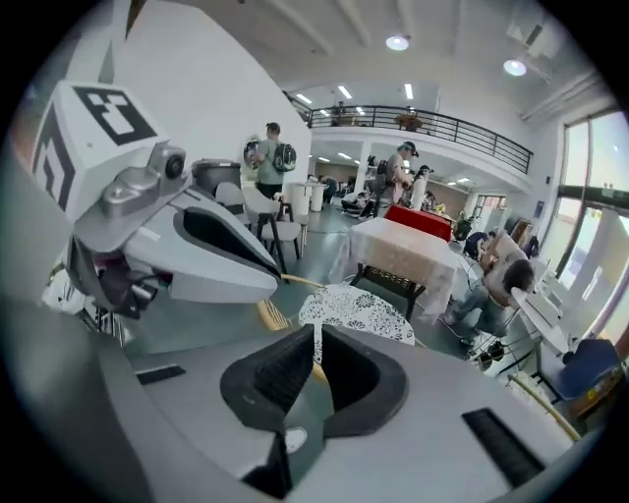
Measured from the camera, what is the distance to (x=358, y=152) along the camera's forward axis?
4.58m

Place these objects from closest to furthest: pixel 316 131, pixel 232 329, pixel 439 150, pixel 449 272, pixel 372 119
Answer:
pixel 449 272 < pixel 232 329 < pixel 439 150 < pixel 372 119 < pixel 316 131

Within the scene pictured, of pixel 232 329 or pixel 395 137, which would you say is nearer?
pixel 232 329

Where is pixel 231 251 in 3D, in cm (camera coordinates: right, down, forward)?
(-7.4, 0.0, 11.7)

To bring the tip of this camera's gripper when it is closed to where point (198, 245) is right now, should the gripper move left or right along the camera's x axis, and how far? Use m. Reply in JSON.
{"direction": "left", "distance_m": 0.063}

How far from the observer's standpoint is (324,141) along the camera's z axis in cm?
445.9

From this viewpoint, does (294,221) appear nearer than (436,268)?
No

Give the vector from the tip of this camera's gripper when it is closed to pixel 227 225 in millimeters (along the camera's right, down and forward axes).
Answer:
(-69, -75, 6)

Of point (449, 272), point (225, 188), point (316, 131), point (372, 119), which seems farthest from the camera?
point (316, 131)

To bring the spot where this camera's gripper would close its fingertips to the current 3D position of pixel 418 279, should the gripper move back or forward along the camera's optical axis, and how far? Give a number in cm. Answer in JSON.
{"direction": "forward", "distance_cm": 59.3}

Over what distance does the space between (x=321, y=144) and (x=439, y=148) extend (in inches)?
150.16

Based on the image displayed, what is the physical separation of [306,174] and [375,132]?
8.372 feet

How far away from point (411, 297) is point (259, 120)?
10.956ft

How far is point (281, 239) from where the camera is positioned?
116.6cm

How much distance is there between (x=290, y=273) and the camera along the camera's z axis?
1.49 meters

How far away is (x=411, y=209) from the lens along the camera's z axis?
1686mm

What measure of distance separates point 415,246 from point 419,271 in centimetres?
15.5

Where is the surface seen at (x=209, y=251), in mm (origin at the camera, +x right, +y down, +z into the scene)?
(-64, 0, 77)

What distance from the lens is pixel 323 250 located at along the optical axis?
6.735 ft

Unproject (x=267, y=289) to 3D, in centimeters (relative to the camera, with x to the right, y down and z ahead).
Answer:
(-3.5, 2.6, 9.9)

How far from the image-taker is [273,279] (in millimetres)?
109

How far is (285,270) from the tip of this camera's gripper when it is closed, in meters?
1.21

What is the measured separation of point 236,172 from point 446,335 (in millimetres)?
2733

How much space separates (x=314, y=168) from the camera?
5484 mm

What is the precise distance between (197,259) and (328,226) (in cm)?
299.9

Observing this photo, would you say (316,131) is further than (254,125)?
Yes

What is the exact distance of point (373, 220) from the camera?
1139 mm
